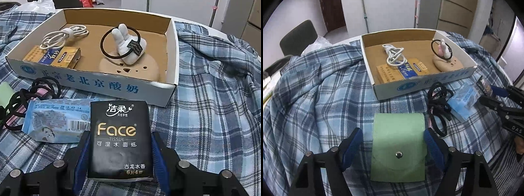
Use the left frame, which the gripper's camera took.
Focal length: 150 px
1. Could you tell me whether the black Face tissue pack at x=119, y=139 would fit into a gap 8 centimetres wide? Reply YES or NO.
YES
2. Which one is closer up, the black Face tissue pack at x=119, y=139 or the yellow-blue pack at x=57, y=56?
black Face tissue pack
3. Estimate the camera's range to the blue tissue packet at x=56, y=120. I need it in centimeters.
12.9
